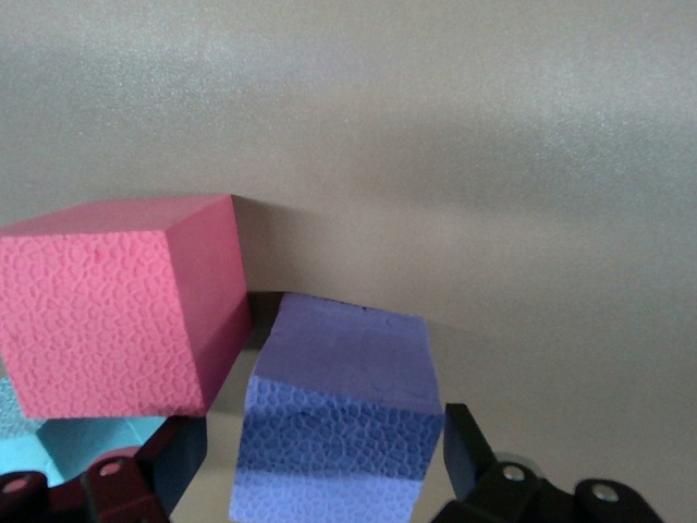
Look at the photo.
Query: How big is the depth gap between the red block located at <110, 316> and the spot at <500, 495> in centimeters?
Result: 2.3 centimetres
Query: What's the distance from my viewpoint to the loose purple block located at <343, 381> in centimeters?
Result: 13.1 centimetres
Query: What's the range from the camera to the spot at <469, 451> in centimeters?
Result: 11.9 centimetres
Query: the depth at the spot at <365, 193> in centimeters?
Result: 16.4 centimetres
